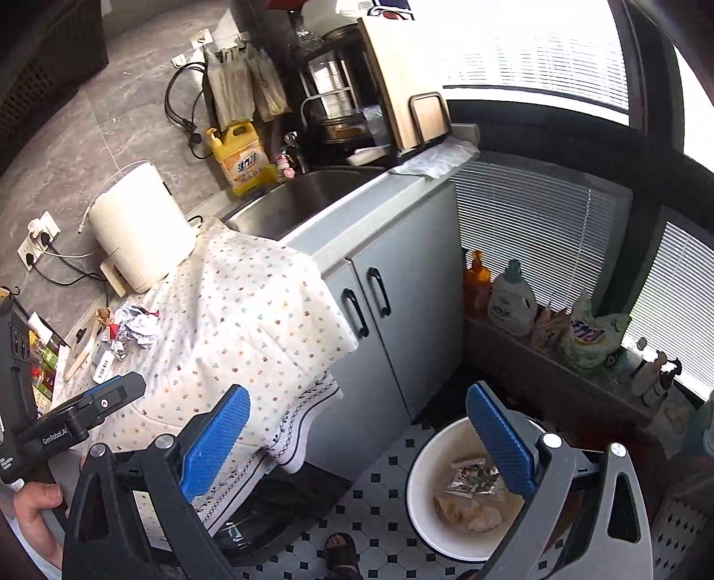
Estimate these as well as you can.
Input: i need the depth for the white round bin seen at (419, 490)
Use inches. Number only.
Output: 13.7
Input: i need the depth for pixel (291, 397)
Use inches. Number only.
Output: 16.2
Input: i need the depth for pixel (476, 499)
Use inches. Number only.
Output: 16.5
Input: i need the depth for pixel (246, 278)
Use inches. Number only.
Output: 14.7
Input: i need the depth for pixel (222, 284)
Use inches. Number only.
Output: 15.1
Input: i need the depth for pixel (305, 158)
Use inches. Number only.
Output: 27.0
